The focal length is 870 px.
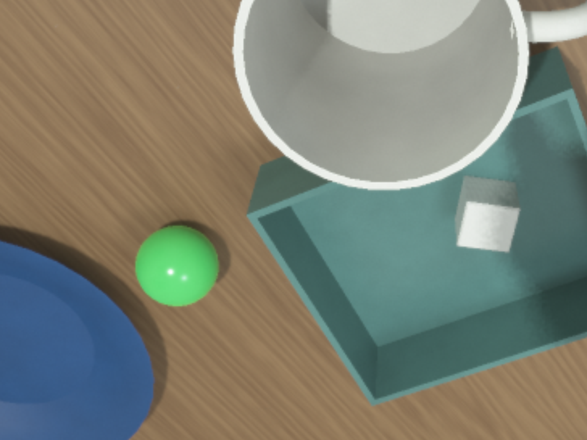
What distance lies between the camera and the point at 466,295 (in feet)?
1.501

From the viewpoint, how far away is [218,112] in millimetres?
418

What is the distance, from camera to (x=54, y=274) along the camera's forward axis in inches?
18.20

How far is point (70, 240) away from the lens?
0.470 metres

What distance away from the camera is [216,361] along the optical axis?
0.506m

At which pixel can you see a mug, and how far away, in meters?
(395, 23), 0.379 meters

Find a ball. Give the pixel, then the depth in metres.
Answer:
(176,266), 0.426 metres

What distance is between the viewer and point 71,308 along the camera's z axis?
49.0 centimetres

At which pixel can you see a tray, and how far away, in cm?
[444,292], 45.8 cm

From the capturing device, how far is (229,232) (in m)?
0.456

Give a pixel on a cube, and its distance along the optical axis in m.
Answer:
(486,213), 0.399 m

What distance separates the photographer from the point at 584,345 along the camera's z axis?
472mm
